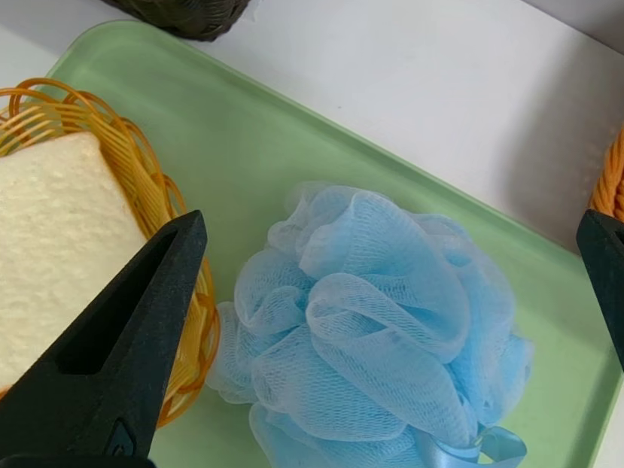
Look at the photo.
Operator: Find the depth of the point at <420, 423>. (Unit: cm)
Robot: approximately 16.6 centimeters
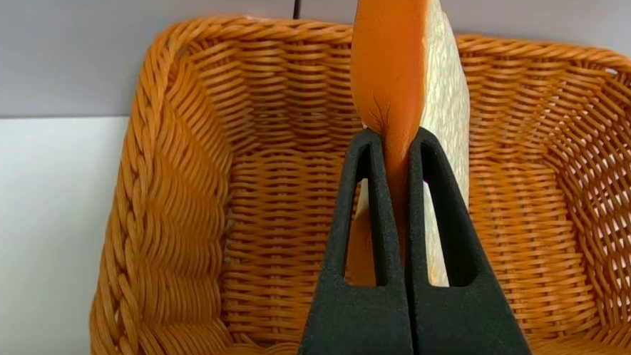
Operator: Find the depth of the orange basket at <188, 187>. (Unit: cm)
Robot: approximately 23.7 centimeters
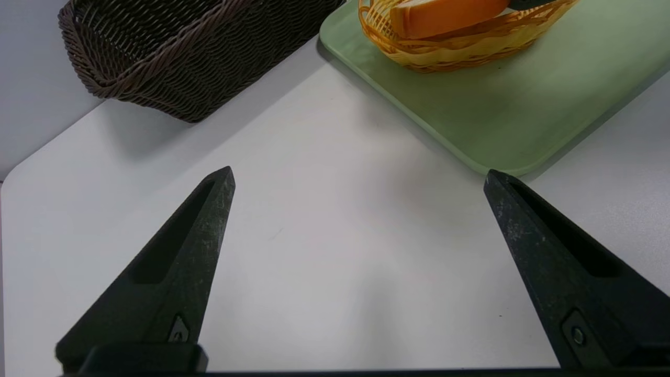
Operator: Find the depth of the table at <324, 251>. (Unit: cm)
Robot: approximately 25.7 centimeters
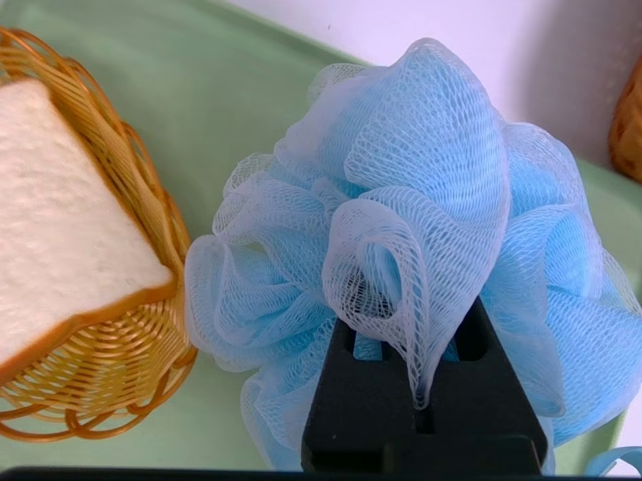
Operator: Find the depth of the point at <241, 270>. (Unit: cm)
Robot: approximately 11.3 centimeters
